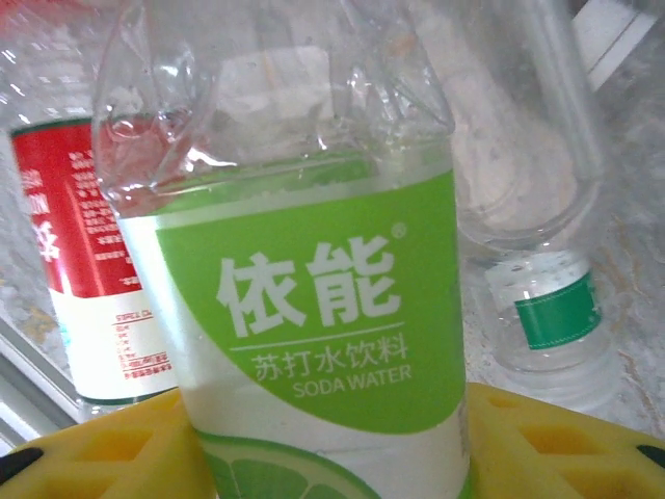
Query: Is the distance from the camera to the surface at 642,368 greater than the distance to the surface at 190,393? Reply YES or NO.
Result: YES
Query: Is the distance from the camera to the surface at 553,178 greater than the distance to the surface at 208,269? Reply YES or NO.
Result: YES
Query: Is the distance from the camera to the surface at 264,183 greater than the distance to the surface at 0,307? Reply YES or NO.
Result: NO
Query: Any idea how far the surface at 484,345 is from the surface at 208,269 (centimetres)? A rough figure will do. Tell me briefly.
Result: Somewhere around 16 centimetres.
